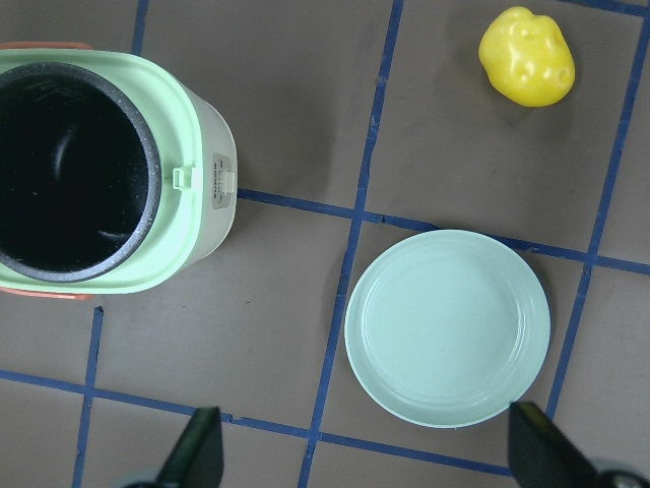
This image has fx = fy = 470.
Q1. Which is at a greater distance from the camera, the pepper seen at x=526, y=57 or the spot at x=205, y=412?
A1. the pepper seen at x=526, y=57

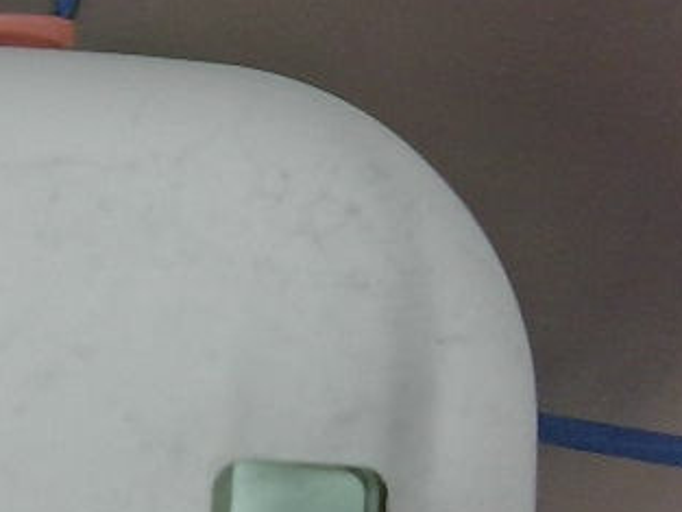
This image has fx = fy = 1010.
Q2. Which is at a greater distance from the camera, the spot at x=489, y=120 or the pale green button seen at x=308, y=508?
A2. the spot at x=489, y=120

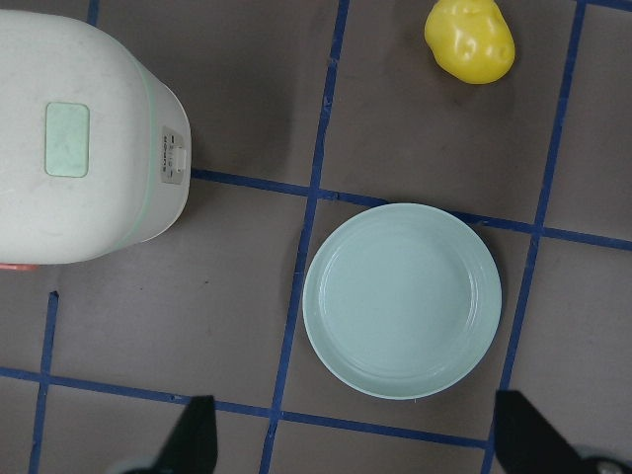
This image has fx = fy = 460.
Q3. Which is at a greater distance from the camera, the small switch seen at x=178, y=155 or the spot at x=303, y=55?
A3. the spot at x=303, y=55

